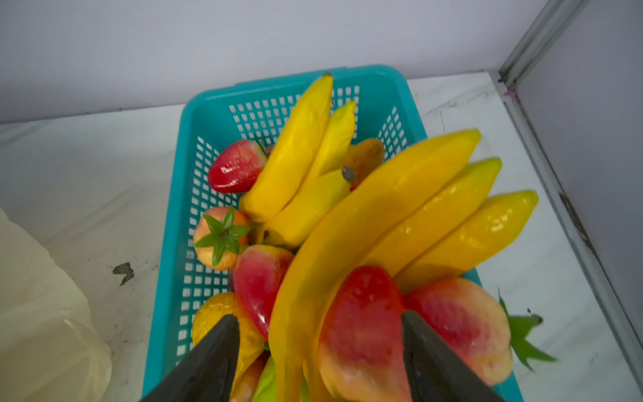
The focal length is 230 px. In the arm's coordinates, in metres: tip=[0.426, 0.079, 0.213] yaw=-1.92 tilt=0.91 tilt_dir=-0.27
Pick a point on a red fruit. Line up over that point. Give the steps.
Red fruit: pixel (361, 330)
Going straight down, the gripper lands at: (323, 318)
Error right in the picture ≈ 0.022 m
Error up in the picture ≈ -0.005 m
Picture right, in the arm's axes = (cos(yaw), sin(yaw)) = (cos(-1.92), sin(-1.92)) = (-0.342, -0.940)
Picture up, in the arm's axes = (-sin(yaw), cos(yaw)) = (0.940, -0.342)
Move = error right * picture right + error up * picture up = 0.022 * (-0.342, -0.940) + (-0.005) * (0.940, -0.342) = (-0.012, -0.019) m
New position = tip + move = (0.426, 0.079) + (-0.012, -0.019) = (0.414, 0.060) m
Length of the move = sqrt((-0.012)^2 + (-0.019)^2) = 0.022 m
Lined up already (within 0.02 m)? 0.022 >= 0.02, so no
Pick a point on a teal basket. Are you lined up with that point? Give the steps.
Teal basket: pixel (215, 104)
Going straight down, the gripper lands at: (323, 318)
Error right in the picture ≈ -0.130 m
Error up in the picture ≈ 0.216 m
Picture right, in the arm's axes = (cos(yaw), sin(yaw)) = (cos(-1.92), sin(-1.92)) = (-0.342, -0.940)
Picture up, in the arm's axes = (-sin(yaw), cos(yaw)) = (0.940, -0.342)
Move = error right * picture right + error up * picture up = -0.130 * (-0.342, -0.940) + 0.216 * (0.940, -0.342) = (0.247, 0.048) m
New position = tip + move = (0.426, 0.079) + (0.247, 0.048) = (0.673, 0.127) m
Length of the move = sqrt(0.247^2 + 0.048^2) = 0.252 m
Lined up (within 0.02 m)? 0.252 >= 0.02, so no
